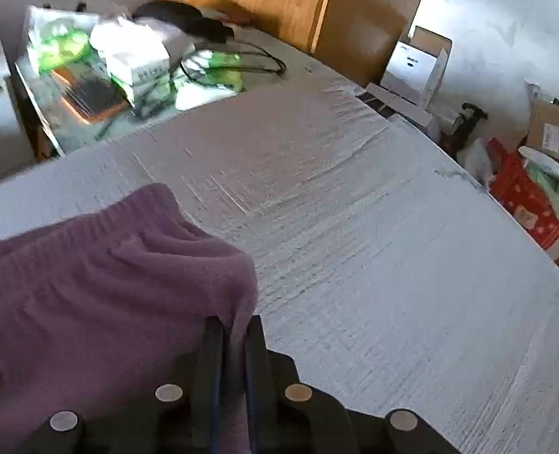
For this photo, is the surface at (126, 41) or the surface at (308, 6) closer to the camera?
The surface at (126, 41).
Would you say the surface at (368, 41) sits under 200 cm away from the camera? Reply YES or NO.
YES.
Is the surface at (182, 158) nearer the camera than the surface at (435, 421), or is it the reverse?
The surface at (435, 421).
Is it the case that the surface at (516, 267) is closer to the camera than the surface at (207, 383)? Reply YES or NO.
NO.
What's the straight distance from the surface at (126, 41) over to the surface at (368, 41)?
72.6 cm.
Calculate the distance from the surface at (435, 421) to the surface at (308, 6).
82.5 cm.
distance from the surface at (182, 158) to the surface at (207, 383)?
21.7 cm.
